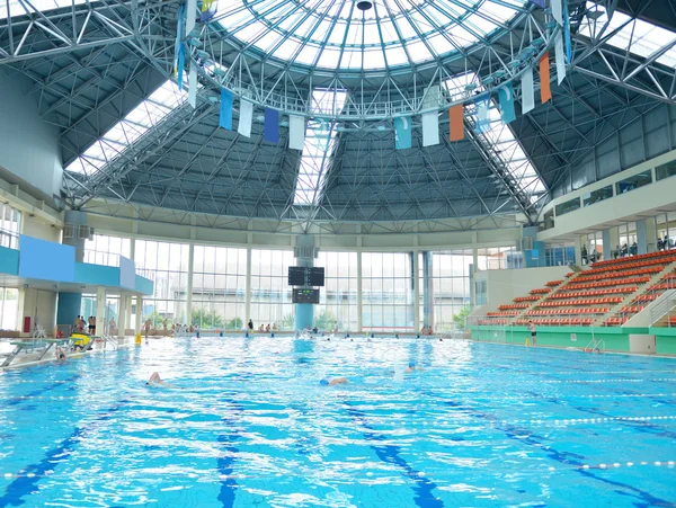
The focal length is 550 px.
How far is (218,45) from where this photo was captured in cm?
2811

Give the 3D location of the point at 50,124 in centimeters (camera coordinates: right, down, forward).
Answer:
(-1608, -724, 3053)

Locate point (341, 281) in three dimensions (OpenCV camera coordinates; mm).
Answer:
(371, 2543, 51406)

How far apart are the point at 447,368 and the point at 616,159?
73.6ft

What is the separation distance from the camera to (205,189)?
43.3 meters

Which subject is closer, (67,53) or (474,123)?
(67,53)

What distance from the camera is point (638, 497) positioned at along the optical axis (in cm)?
456

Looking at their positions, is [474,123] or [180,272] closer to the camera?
[474,123]

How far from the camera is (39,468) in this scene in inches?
211

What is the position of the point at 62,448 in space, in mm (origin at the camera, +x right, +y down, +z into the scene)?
(-3130, 2215, 6211)

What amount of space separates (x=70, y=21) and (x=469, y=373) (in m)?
21.2

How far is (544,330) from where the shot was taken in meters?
29.1

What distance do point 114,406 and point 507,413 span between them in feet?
21.7

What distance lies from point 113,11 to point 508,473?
73.0ft

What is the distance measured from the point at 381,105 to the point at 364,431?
2934 centimetres

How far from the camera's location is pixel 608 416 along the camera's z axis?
8586 mm

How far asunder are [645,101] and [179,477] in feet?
107

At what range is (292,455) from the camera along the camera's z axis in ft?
20.0

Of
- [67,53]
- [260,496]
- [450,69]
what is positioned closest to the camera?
[260,496]

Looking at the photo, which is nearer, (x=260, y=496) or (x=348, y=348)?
(x=260, y=496)

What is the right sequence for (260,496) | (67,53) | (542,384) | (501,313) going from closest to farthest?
(260,496) < (542,384) < (67,53) < (501,313)

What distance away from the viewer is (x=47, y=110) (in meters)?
28.9

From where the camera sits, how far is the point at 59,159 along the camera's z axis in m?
33.0
